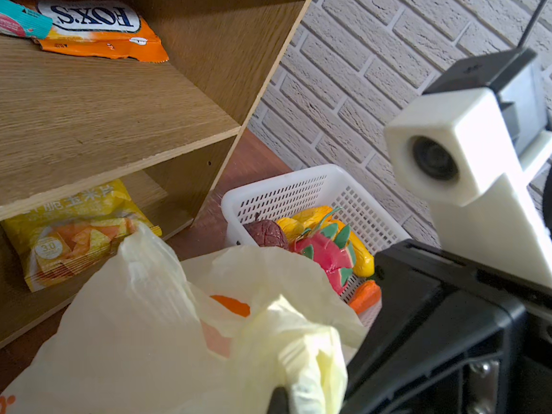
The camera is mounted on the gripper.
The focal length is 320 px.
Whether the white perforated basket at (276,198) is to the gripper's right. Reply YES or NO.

NO

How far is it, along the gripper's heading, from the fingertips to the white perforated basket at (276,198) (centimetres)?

39.5 centimetres

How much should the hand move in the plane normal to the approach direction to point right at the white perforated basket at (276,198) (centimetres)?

Left by 1.8 centimetres, down by 11.3 centimetres

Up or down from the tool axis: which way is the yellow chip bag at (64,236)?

Down

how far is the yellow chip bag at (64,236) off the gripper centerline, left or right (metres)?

Left by 0.217 metres

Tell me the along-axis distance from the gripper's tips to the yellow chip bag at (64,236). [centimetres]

21.4 centimetres

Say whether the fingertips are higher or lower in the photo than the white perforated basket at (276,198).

Lower

